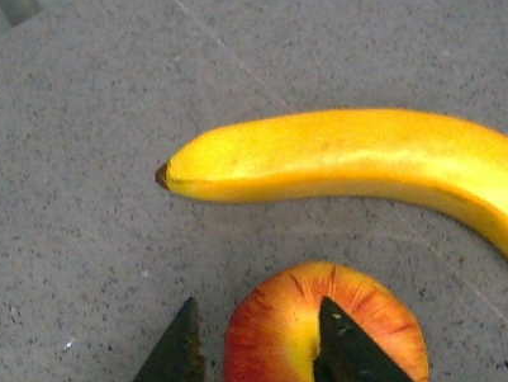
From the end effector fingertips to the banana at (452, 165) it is 5 inches.
